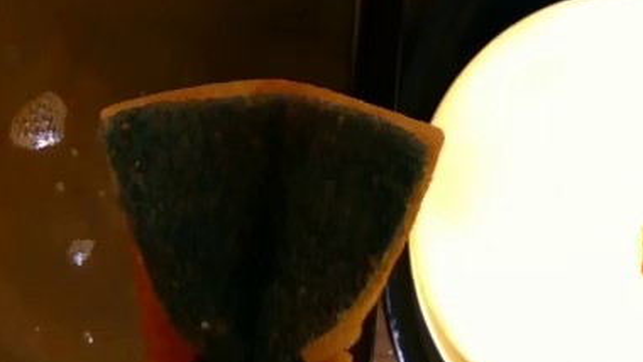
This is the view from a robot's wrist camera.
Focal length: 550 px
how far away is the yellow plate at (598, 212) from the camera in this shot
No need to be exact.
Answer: approx. 9 inches
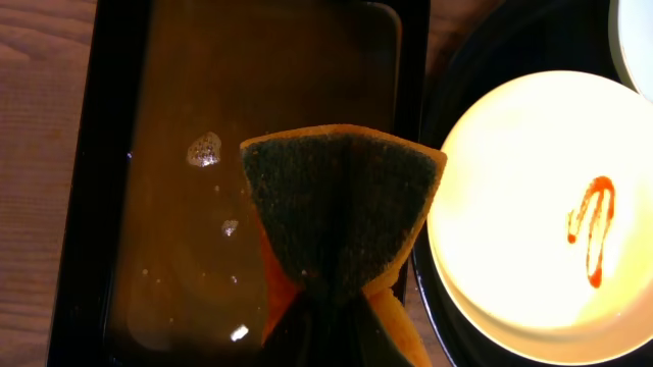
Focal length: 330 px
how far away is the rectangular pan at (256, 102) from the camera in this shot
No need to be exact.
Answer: approx. 9 inches
